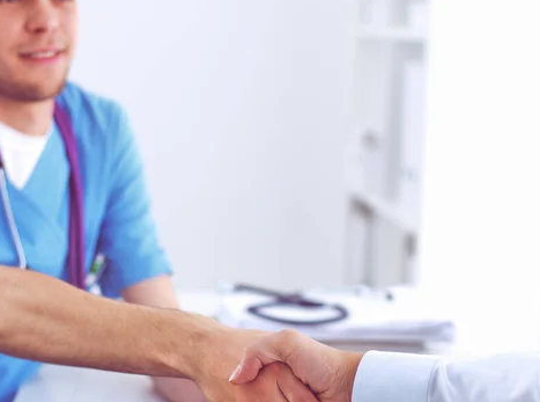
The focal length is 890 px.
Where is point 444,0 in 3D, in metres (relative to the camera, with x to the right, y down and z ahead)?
(0.34, -0.39, 1.71)

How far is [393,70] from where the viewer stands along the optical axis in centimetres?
241

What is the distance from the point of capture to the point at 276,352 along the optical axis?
3.51 ft

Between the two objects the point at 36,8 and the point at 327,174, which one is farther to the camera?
the point at 327,174

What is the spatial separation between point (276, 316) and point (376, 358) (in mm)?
353

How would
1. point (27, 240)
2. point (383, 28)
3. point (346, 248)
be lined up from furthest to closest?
1. point (346, 248)
2. point (383, 28)
3. point (27, 240)

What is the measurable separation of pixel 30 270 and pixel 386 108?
1.47 meters

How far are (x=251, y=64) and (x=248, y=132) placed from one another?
0.82 feet

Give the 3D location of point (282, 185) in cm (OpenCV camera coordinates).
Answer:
(5, -6, 332)

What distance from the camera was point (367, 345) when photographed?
1321 millimetres

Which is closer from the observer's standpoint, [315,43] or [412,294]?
[412,294]

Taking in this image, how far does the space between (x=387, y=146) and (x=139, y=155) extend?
1.03 meters

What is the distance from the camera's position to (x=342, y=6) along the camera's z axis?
10.2 ft

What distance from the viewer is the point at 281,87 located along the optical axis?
3260mm

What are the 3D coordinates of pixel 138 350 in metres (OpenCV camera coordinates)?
(-0.16, 0.18, 1.07)

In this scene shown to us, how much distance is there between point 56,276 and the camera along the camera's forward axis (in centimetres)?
136

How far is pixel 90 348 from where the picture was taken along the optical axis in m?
1.07

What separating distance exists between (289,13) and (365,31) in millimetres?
575

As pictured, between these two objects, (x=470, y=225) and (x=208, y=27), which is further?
(x=208, y=27)

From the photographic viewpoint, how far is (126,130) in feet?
4.98

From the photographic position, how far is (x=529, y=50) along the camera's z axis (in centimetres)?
145

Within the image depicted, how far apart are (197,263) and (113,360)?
2.26 m

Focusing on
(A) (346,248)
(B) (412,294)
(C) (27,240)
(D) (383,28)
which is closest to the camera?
(C) (27,240)
